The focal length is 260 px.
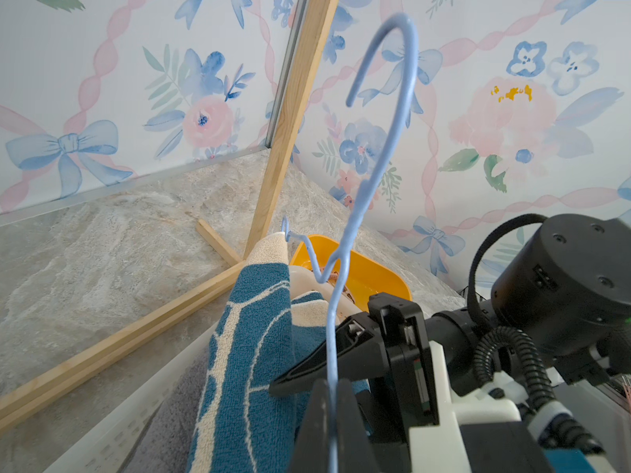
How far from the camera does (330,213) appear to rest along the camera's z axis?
0.74 metres

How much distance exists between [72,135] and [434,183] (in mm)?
737

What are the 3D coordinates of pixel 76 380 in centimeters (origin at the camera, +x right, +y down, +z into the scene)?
(-25.8, 14.7, 30.4)

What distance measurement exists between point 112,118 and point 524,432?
0.64 m

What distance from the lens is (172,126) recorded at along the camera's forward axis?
590 mm

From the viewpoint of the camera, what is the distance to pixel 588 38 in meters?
0.44

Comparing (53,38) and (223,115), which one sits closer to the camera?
(53,38)

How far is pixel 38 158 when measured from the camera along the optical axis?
43.6 centimetres

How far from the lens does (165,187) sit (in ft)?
1.89

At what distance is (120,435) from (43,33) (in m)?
0.46

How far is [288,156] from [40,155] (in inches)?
15.67

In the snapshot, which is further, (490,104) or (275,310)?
(490,104)

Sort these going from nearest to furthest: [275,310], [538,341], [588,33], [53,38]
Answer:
[538,341] → [275,310] → [53,38] → [588,33]

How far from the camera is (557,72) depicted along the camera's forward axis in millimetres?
474

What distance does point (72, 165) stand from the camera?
0.48 metres

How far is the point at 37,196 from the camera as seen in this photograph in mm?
463

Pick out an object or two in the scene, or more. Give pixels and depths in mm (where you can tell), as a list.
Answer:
- pale-blue hanger (374, 179)
- soft grey towel (173, 409): 211 mm

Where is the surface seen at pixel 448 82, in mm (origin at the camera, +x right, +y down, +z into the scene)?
(299, -320, 575)
